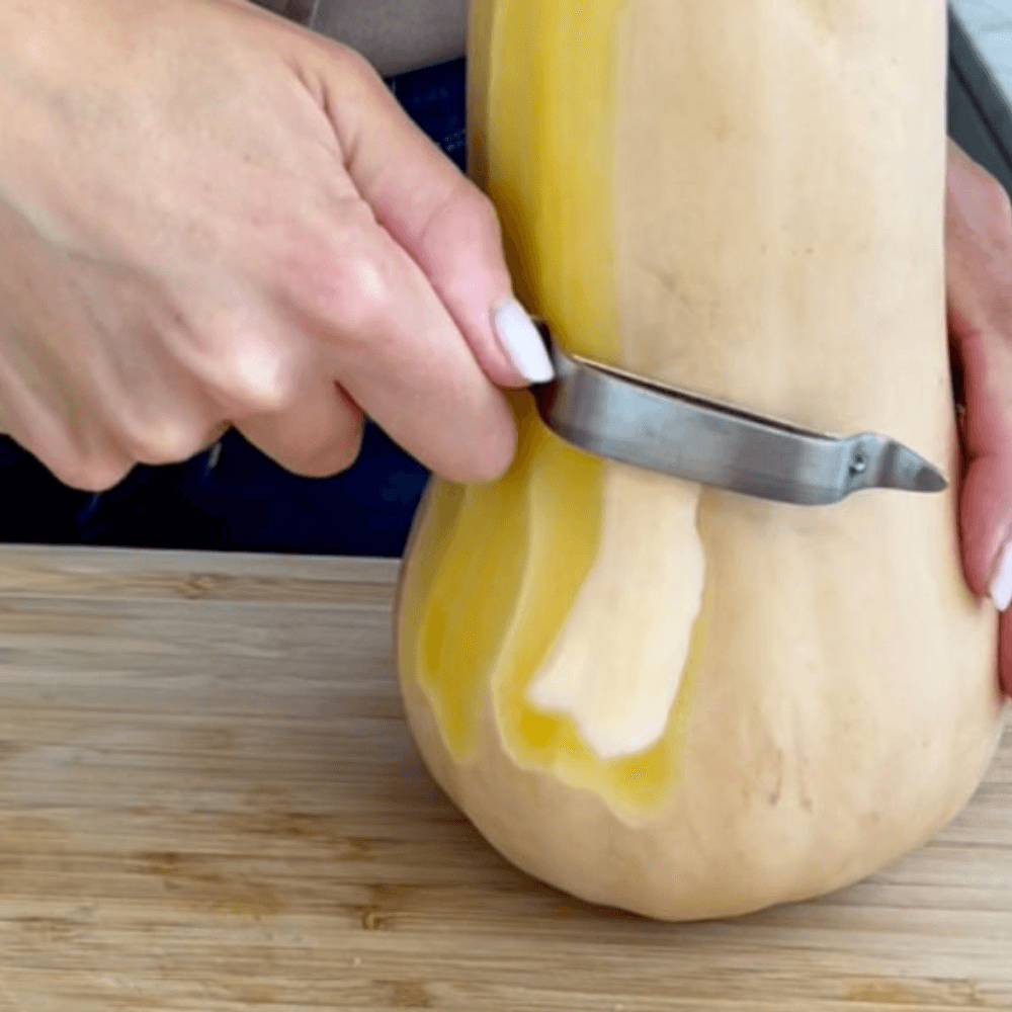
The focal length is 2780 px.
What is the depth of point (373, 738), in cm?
60.3
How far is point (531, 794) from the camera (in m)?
0.529
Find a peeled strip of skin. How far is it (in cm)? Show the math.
Pixel: (653, 629)
Edges: (596, 753), (663, 478)
Size in the image = √((663 - 596)² + (753 - 478)²) = 283 px
Real size ≈ 5.3 cm
Depth = focal length × real size / size in the image = 2780 × 5.3 / 283 = 52.1 cm
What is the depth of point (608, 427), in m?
0.499
